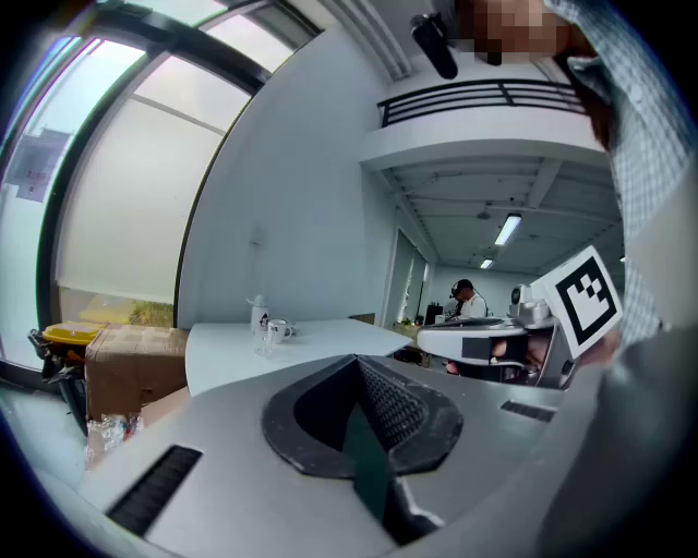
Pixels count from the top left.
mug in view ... yes
